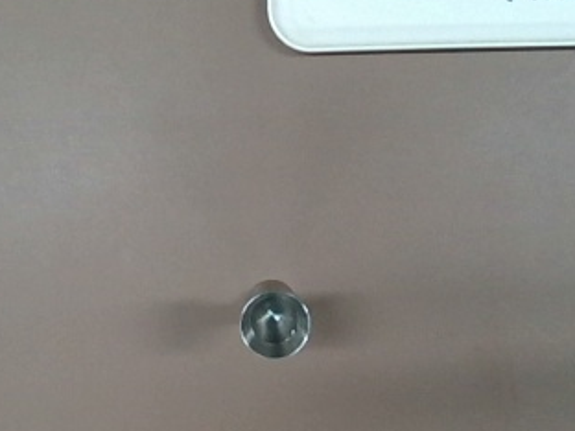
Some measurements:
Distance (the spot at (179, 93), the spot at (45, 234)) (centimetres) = 16
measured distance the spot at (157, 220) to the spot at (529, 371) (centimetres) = 34
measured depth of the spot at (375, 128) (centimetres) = 61
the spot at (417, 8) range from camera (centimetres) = 61
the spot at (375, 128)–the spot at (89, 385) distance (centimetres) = 32
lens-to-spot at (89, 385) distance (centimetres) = 59
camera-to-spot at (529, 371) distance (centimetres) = 62
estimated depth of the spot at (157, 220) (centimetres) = 59
